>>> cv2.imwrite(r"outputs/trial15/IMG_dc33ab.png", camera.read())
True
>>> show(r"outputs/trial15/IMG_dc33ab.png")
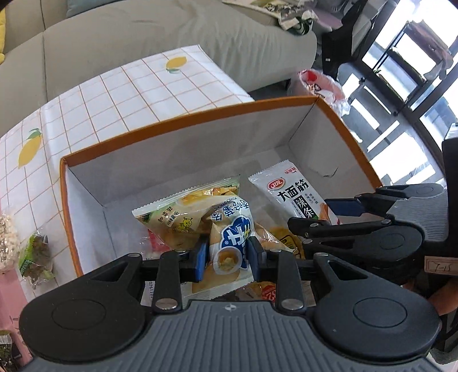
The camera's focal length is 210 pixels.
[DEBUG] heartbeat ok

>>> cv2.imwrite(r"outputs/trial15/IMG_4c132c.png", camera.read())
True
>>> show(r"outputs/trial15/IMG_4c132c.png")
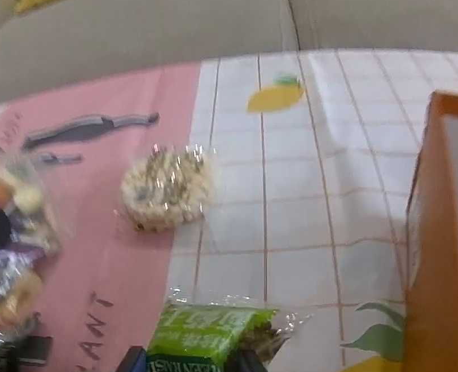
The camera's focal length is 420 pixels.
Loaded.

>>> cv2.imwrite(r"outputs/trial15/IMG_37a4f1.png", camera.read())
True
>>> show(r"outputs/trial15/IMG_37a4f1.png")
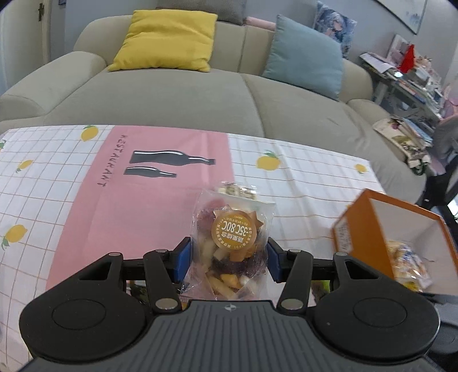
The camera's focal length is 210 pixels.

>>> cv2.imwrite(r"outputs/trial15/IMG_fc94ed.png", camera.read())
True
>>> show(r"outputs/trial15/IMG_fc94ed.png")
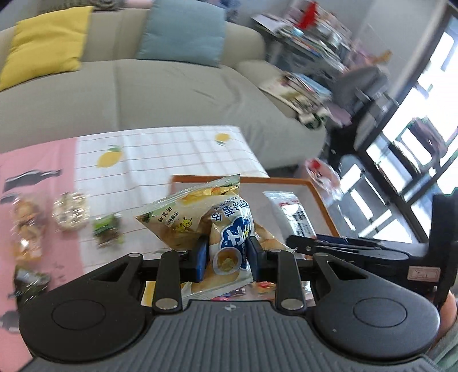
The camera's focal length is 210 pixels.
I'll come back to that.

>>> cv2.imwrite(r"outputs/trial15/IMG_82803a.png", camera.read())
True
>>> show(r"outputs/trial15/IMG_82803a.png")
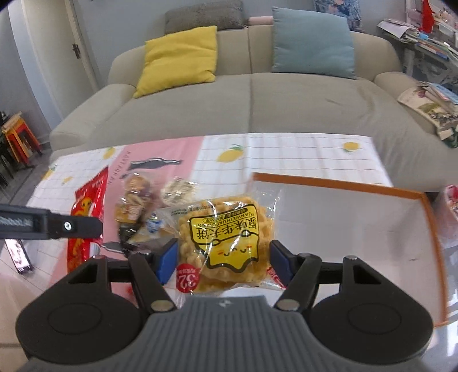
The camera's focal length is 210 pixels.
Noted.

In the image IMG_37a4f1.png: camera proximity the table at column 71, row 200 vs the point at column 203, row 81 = table at column 71, row 200
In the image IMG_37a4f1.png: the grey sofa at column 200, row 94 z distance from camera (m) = 0.635
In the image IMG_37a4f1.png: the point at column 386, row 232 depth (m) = 0.363
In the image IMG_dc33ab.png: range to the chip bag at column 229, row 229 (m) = 0.139
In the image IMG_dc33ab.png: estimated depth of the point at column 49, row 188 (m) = 0.223
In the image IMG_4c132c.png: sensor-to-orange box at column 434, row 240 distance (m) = 0.190
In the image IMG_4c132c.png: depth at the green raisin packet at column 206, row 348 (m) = 0.126
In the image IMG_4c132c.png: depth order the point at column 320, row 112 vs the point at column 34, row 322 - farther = point at column 320, row 112
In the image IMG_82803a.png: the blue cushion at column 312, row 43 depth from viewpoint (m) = 0.810
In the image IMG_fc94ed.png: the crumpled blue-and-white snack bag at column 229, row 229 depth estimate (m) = 0.138
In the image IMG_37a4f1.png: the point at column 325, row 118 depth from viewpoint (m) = 0.732
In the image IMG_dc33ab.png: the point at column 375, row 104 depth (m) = 1.466
